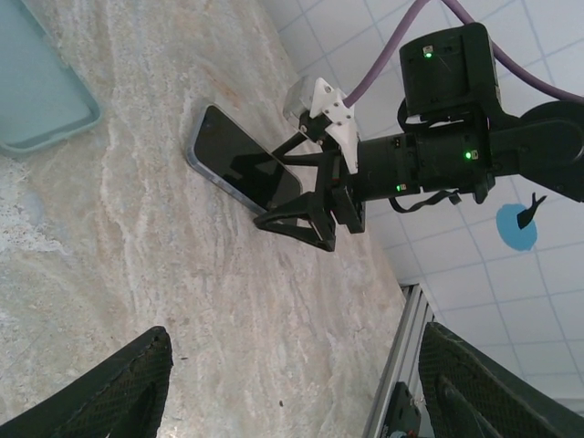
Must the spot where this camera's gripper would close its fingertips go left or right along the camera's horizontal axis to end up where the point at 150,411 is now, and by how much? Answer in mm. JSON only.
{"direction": "left", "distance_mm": 34}

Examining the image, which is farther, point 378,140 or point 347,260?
point 347,260

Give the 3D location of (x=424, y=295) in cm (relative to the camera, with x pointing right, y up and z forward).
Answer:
(25.1, -13.9, 66.9)

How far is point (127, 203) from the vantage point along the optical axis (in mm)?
257

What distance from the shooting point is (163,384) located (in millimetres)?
90

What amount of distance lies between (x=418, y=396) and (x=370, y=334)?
0.145 m

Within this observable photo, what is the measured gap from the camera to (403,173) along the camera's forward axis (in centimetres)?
30.5

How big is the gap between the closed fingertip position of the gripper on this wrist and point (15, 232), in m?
0.189

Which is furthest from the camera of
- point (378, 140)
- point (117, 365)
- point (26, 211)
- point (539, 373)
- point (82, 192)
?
point (539, 373)

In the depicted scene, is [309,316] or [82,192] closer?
[82,192]

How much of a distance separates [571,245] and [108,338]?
0.616m

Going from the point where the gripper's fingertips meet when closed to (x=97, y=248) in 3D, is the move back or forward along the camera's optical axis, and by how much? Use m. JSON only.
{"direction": "forward", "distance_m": 0.136}

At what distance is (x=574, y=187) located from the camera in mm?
248

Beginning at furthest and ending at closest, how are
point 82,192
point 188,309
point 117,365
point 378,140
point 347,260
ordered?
point 347,260 > point 378,140 > point 188,309 > point 82,192 > point 117,365

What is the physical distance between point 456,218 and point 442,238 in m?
0.045

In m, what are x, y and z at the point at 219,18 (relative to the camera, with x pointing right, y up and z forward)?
(-0.083, 0.233, 0.409)

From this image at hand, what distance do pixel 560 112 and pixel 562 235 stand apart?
37.2 cm

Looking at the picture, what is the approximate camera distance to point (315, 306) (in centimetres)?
39.8

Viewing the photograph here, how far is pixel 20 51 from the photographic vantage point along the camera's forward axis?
22.8 cm

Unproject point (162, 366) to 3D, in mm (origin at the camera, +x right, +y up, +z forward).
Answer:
(-33, -37, 90)

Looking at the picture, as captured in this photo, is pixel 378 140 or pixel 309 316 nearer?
pixel 378 140

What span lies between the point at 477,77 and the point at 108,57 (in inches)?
11.24

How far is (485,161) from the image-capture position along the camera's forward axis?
28.0cm

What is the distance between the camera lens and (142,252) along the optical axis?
256 millimetres

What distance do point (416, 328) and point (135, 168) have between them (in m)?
0.515

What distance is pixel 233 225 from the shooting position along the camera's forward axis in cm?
33.4

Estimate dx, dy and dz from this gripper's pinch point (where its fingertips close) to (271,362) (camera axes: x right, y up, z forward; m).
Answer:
(-0.019, -0.096, 0.228)
